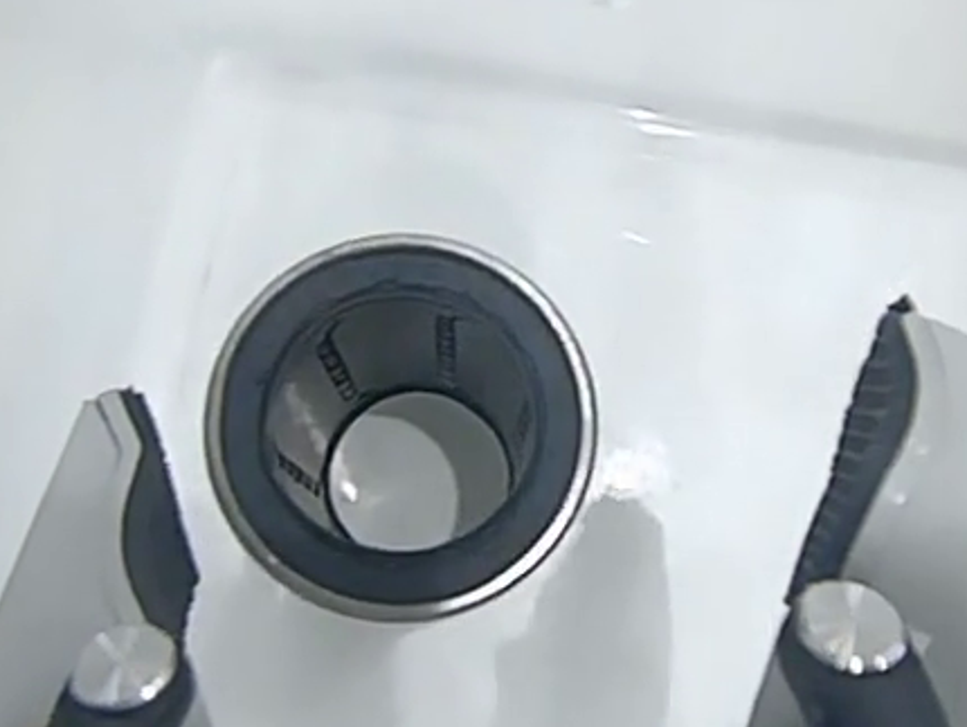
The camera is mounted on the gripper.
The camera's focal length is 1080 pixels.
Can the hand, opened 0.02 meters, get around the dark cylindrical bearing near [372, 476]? Nope.
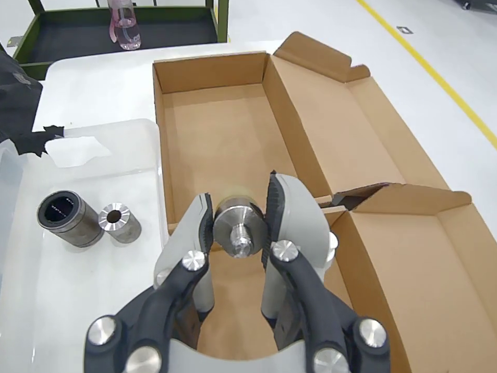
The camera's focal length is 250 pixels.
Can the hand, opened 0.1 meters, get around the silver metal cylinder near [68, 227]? Yep.
